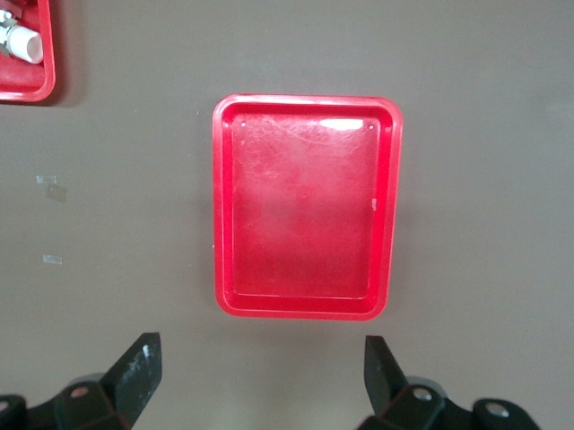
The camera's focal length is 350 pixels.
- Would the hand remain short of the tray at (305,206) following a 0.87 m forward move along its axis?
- no
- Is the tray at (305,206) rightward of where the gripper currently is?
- yes
